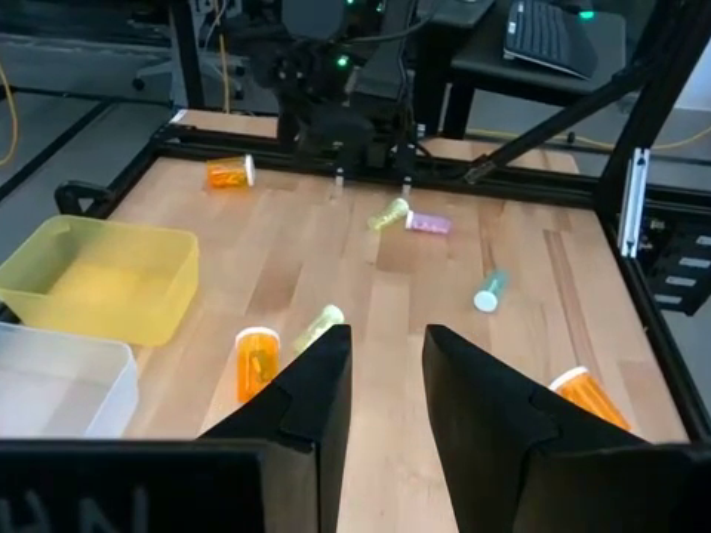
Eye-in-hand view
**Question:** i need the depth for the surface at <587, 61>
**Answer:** 105.8 cm.

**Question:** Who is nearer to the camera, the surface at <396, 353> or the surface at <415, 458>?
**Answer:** The surface at <415, 458>.

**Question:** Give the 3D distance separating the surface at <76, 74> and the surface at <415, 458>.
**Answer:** 373.0 cm.

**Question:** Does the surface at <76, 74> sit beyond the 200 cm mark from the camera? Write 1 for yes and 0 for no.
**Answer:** 1

